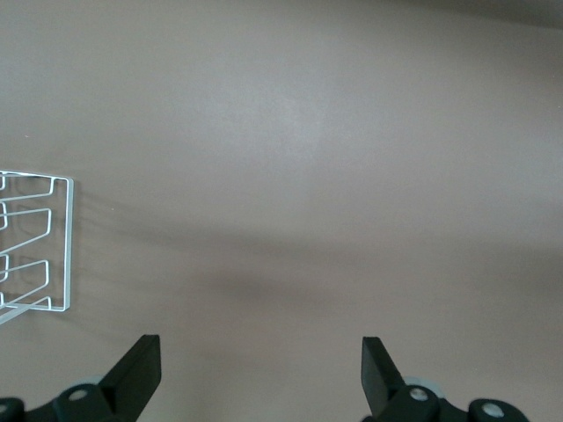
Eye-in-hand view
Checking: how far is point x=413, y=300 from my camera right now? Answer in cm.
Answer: 59.1 cm or so.
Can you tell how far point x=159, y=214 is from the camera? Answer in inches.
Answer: Estimated at 22.2 in.
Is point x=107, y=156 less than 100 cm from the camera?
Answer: yes
